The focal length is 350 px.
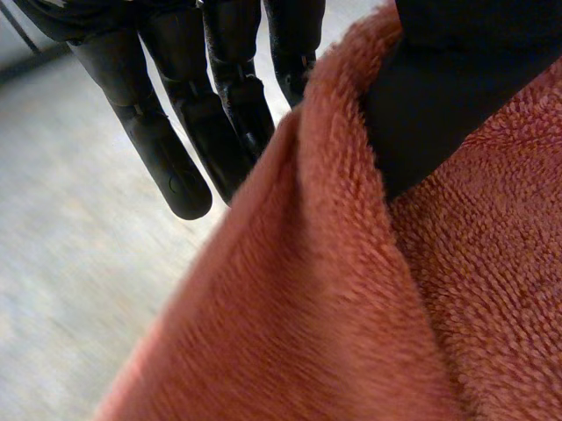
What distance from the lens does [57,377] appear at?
0.54 m

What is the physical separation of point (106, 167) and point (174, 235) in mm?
289

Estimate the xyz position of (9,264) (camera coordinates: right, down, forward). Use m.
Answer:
(-0.540, 0.101, 0.677)

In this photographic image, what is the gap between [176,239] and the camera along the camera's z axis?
65.5cm

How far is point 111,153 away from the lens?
82.8 cm

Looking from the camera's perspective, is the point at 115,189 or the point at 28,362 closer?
the point at 28,362

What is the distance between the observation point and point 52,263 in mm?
663

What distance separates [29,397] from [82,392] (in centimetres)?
8.6

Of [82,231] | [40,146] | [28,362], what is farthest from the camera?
[40,146]

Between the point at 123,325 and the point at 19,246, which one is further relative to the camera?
the point at 19,246

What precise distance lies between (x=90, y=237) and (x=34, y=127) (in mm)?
476

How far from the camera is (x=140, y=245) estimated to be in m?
0.66

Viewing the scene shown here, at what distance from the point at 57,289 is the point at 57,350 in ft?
0.38

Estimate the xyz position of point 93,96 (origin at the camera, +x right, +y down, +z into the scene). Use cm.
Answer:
(-54.0, -33.8, 98.1)

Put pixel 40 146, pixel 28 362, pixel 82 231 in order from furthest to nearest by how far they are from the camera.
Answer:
pixel 40 146 > pixel 82 231 > pixel 28 362

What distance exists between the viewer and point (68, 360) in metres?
0.55

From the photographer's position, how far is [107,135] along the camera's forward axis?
2.850ft

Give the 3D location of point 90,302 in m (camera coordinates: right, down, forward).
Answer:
(-0.336, 0.156, 0.603)

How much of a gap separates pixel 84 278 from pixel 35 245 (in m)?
0.16

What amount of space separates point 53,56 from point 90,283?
938 millimetres

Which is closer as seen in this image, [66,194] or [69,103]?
[66,194]

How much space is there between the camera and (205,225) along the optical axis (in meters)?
0.67

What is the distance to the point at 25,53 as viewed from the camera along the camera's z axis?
1.13 meters
